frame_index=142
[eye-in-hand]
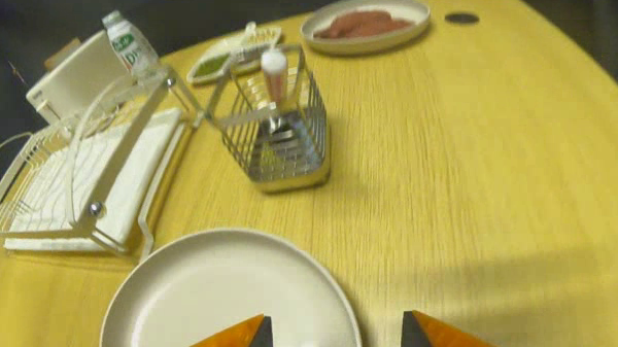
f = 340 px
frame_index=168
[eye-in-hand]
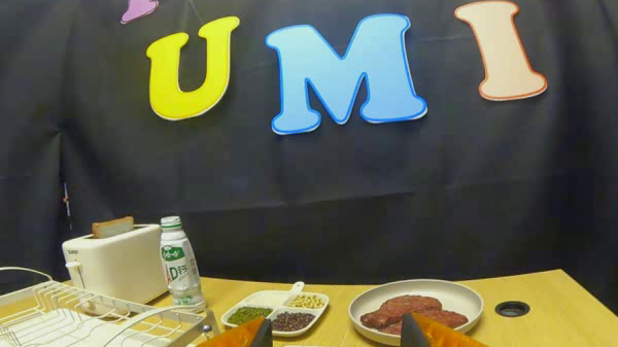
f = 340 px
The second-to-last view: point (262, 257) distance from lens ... 10 inches.
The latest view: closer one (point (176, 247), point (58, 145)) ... Point (176, 247).
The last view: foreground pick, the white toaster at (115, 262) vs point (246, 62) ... The white toaster at (115, 262).
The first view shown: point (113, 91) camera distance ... 23 inches.
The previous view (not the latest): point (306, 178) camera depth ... 11 inches.
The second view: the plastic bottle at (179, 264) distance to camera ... 21 inches.
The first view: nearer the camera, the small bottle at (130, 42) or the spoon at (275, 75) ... The spoon.
